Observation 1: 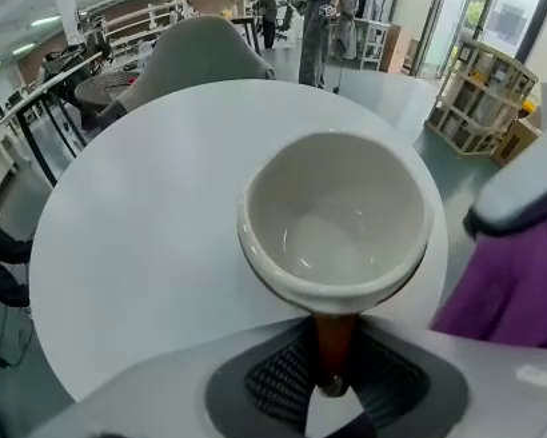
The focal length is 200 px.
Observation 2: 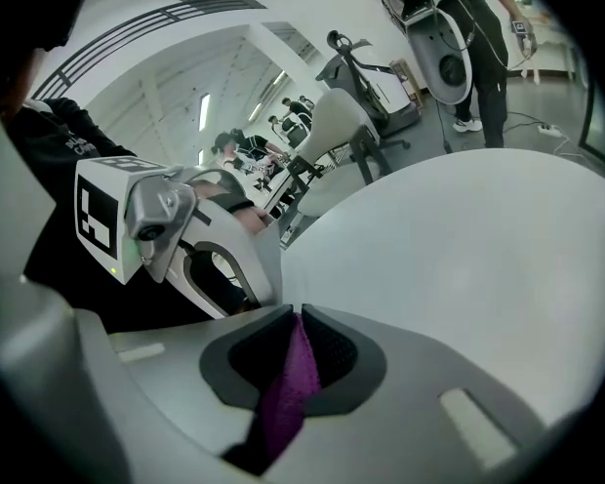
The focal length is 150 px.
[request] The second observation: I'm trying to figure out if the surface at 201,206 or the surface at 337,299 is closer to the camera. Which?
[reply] surface at 201,206
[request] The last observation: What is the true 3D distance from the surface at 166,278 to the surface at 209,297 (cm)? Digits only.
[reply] 3.9
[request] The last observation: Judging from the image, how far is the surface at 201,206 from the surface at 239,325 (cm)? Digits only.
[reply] 7.7
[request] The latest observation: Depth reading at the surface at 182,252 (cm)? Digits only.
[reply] 9.0
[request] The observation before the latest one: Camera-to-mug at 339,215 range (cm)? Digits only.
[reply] 10.8
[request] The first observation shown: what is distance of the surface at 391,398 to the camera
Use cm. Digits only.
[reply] 5.8
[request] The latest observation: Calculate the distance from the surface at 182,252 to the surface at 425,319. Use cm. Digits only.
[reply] 19.7
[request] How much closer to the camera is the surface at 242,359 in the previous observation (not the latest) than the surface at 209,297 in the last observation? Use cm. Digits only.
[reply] 4.1
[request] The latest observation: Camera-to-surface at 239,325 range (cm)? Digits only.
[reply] 7.4
